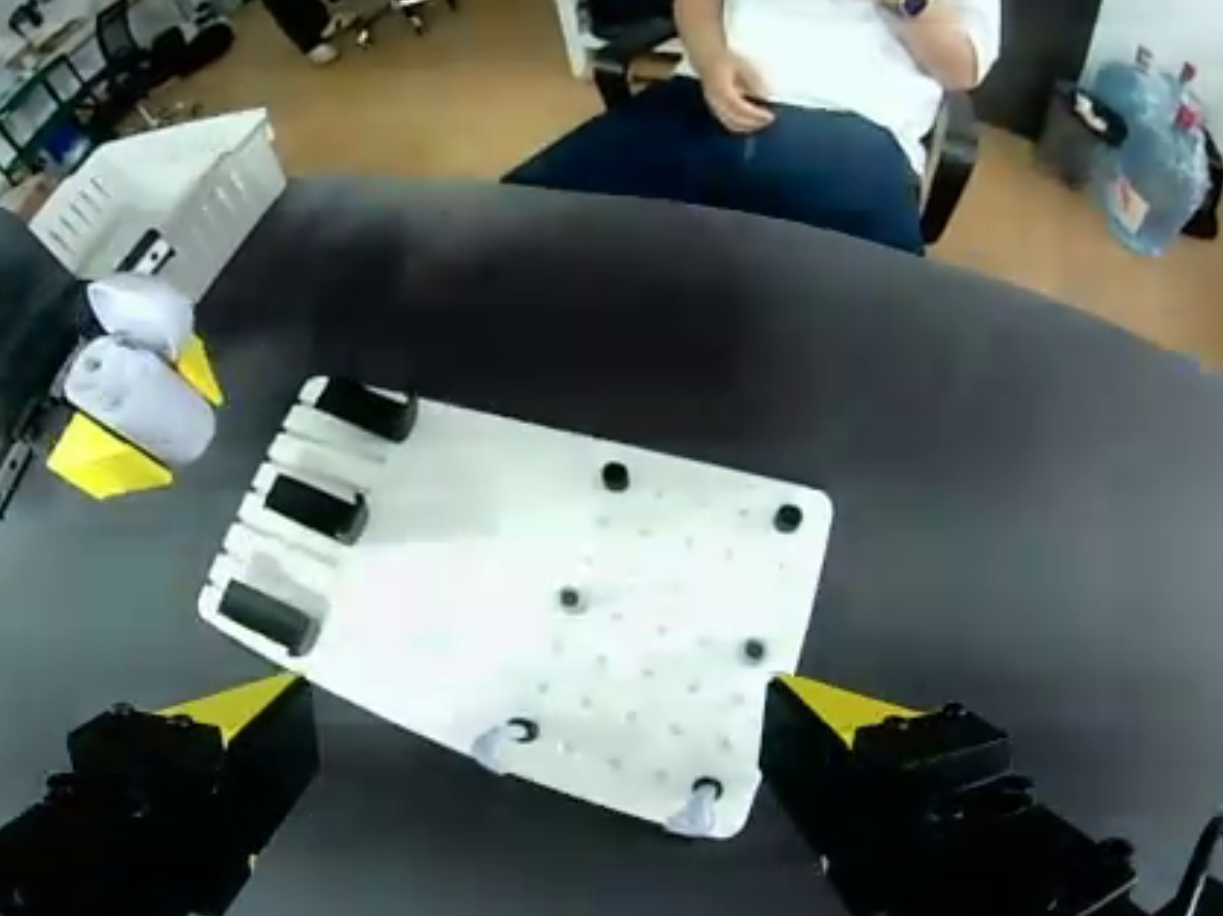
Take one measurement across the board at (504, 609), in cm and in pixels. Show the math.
Physical span ≈ 15.6 cm
Edge pixels: (461, 750), (560, 432)
Span in pixels = sqrt((560 - 461)^2 + (750 - 432)^2) = 333 px
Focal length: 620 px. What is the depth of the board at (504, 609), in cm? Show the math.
Depth = focal length * physical span / span in pixels = 620 * 15.6 / 333 = 29.0 cm
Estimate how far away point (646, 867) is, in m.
0.216
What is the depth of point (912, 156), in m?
0.702
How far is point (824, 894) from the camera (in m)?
0.195
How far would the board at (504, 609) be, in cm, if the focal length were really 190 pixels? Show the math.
Depth = focal length * physical span / span in pixels = 190 * 15.6 / 333 = 8.9 cm
